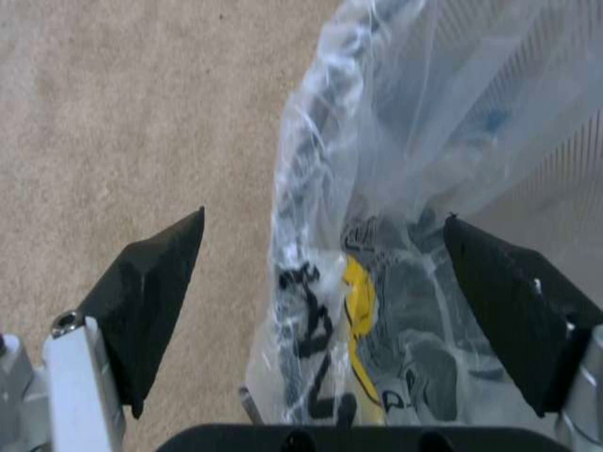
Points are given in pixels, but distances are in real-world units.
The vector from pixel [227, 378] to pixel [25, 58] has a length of 20.0 inches.
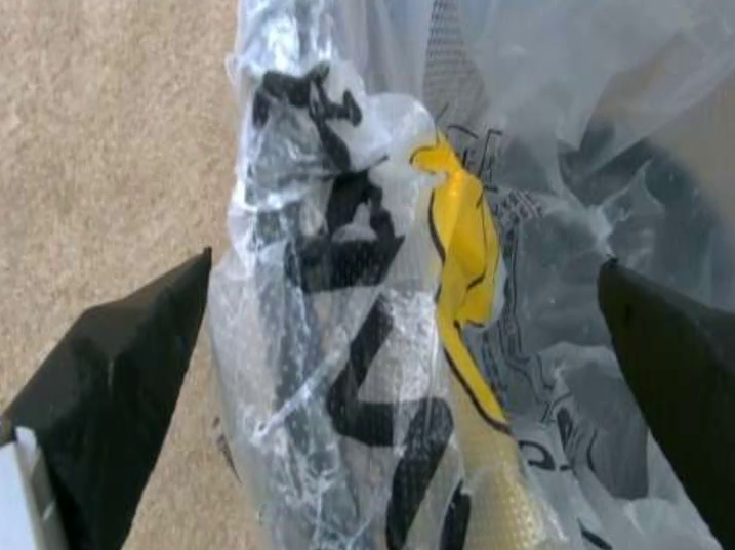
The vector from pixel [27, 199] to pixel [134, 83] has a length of 4.0 inches.
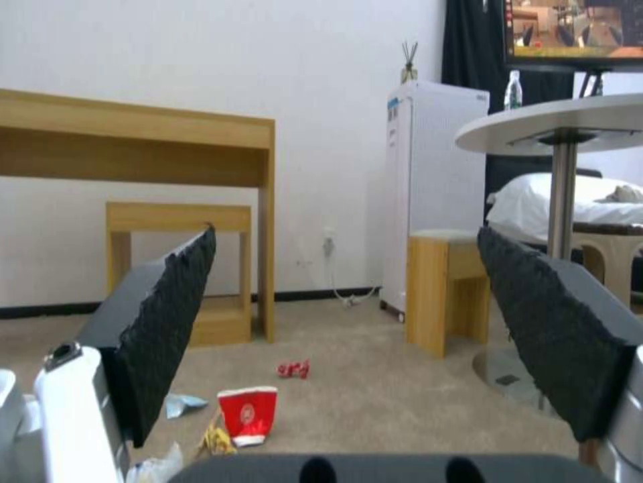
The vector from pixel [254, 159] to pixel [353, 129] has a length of 33.4 inches.
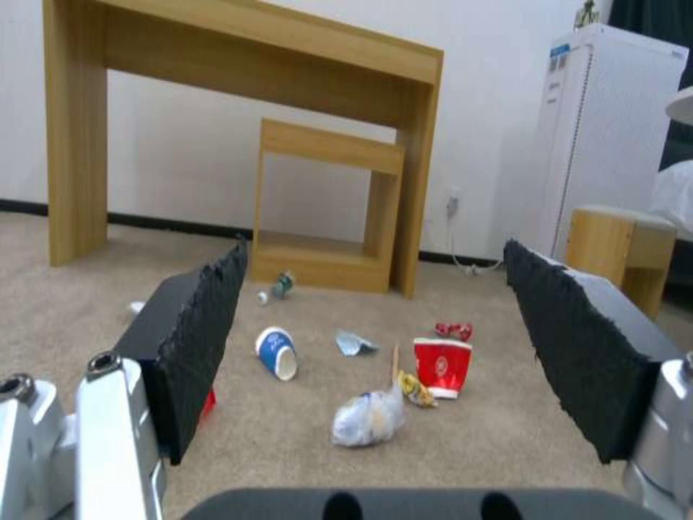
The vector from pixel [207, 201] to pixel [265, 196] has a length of 12.2 inches.
